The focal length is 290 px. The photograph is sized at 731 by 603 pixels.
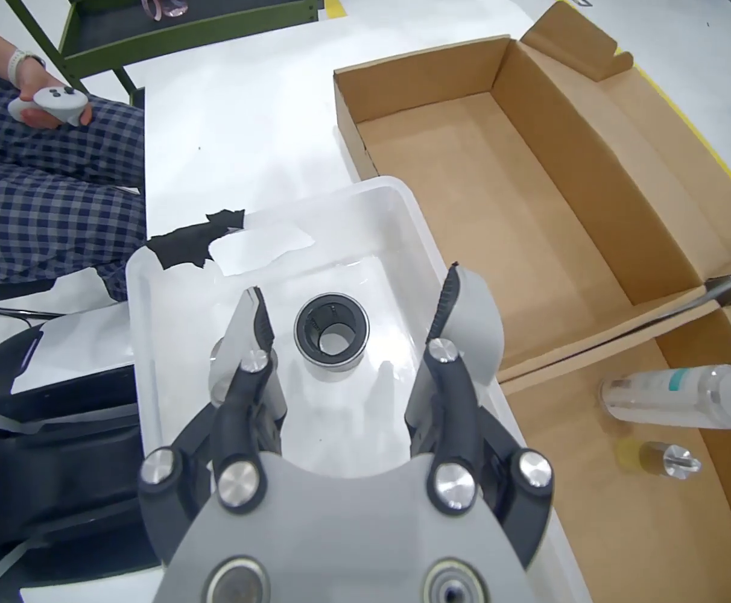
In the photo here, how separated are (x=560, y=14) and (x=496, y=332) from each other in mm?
408

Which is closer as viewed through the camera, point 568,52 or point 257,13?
point 568,52

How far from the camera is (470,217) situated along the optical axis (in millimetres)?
297

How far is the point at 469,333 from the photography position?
0.094 meters

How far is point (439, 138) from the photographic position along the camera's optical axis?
1.066ft

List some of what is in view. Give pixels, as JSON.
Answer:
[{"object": "clear plastic tub", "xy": [413, 203]}]

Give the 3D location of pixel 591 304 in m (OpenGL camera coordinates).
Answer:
(0.215, -0.003, -0.271)

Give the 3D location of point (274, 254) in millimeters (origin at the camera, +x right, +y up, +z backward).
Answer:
(-77, 39, -232)

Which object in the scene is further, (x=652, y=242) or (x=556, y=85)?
(x=556, y=85)

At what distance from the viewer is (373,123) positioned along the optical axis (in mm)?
331

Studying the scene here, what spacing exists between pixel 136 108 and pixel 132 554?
2.395 ft

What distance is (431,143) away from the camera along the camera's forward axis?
1.060ft

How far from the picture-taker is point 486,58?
11.94 inches

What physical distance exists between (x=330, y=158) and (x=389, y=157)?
0.069 meters

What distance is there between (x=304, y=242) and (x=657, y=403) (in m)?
0.283

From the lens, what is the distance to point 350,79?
278 millimetres

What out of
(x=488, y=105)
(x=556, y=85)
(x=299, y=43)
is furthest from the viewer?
(x=299, y=43)

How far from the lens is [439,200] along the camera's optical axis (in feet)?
0.992
